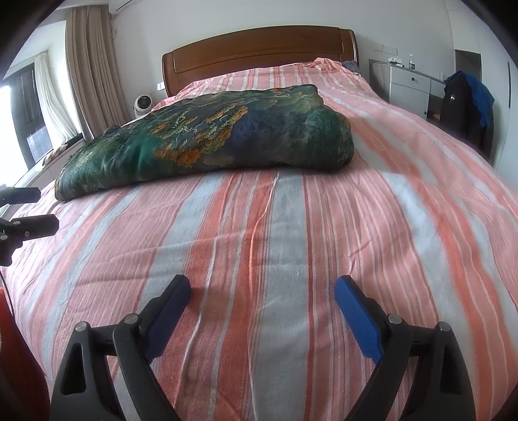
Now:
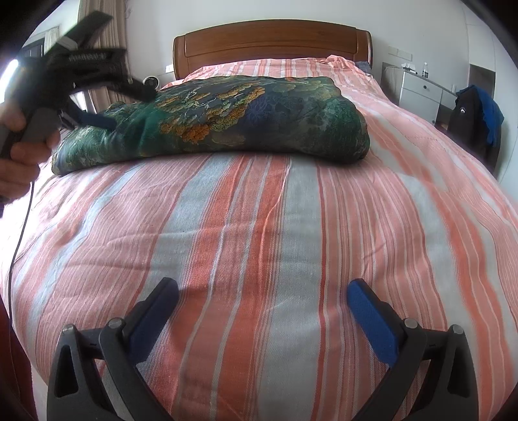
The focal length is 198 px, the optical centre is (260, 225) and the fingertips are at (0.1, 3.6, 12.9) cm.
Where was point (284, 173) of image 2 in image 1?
[271, 185]
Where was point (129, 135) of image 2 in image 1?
[127, 162]
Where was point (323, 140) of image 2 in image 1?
[307, 152]
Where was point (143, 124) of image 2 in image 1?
[139, 151]
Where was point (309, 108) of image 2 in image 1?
[290, 122]
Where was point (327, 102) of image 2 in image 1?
[308, 114]
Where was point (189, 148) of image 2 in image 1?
[183, 171]
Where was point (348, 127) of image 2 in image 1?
[329, 136]
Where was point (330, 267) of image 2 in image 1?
[317, 266]
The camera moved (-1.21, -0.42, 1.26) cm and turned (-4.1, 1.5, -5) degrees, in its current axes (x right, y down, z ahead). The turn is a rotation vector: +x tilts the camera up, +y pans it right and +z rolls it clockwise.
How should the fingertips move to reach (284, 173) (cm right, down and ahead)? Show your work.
Match in image 1: (271, 185)
Lens distortion: small
Corrected for the turn = (271, 185) rotated by (4.1, -1.5, 5) degrees = (270, 171)
Disparity in x = 270 - 284 = -14 px
Pixels from centre = 270 - 260 = 10 px
Depth = (focal length * move right - pixels from centre * move ahead) / disparity = (198 * (-1.21) - 10 * 1.26) / (-14) = (-239.58 - 12.6) / (-14) = -252.18 / (-14) = 18.0 cm
Right of the camera = (x - centre x) * depth / focal length = (284 - 260) * 18.0 / 198 = 2.2 cm
Down from the camera = (y - centre y) * depth / focal length = (173 - 225) * 18.0 / 198 = -4.7 cm
From the fingertips = (right, down, depth) - fingertips = (2.2, -4.7, 18.0) - (0.1, 3.6, 12.9) = (2.1, -8.3, 5.1) cm
Between the fingers? no
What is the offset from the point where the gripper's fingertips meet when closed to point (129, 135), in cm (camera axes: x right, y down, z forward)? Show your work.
Match in image 1: (127, 162)
Lens distortion: too large to triangulate
Depth by eye ~ 19.4 cm
Right of the camera ~ -16.8 cm
Down from the camera ~ -11.5 cm
From the fingertips = (right, down, depth) - fingertips = (-16.8, -11.5, 19.4) - (0.1, 3.6, 12.9) = (-16.9, -15.1, 6.5) cm
Between the fingers? no
